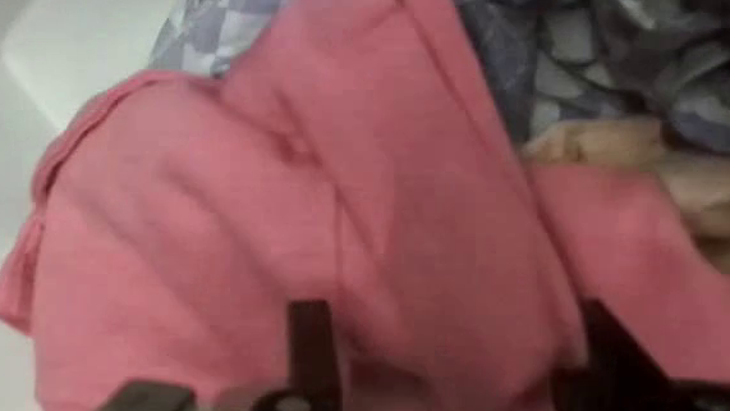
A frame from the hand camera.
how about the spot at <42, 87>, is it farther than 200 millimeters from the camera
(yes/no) Yes
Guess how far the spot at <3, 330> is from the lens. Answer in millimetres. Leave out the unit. 339
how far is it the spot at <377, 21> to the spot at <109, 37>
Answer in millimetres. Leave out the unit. 234
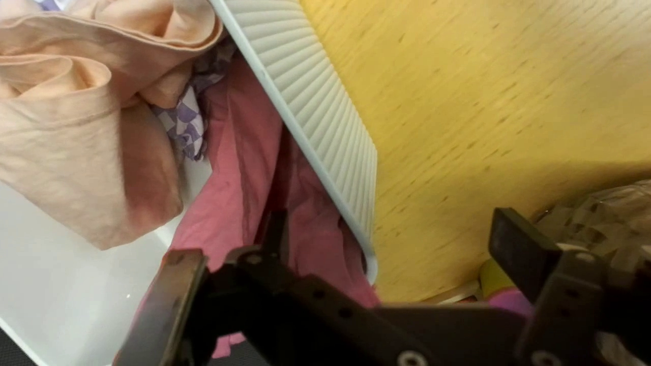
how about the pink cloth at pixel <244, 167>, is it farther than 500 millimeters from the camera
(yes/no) No
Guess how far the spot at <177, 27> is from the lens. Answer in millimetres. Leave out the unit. 222
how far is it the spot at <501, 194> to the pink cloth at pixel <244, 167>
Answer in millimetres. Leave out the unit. 229
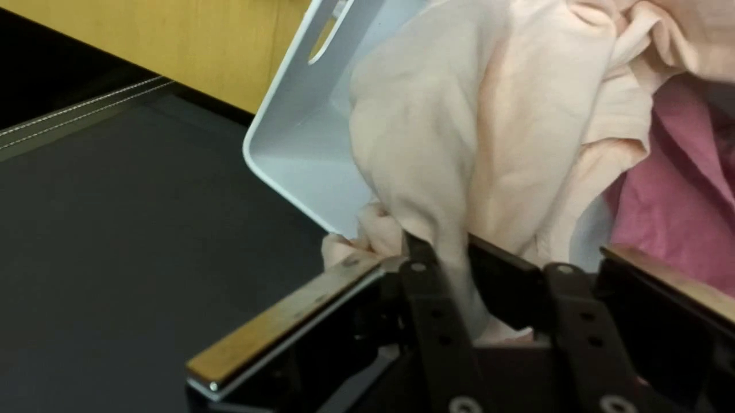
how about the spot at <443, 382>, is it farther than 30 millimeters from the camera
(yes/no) Yes
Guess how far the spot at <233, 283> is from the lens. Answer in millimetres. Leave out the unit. 440
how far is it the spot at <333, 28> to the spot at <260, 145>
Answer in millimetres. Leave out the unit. 120
